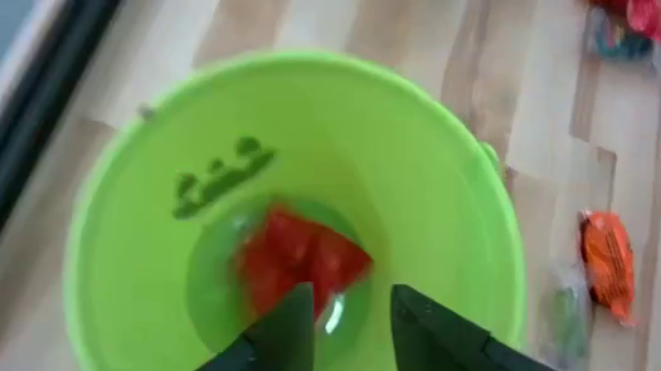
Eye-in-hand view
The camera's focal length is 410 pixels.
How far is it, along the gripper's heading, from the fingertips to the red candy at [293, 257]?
about 100 mm
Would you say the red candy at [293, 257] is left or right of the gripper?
left
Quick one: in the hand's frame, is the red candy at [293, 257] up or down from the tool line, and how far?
31 mm down
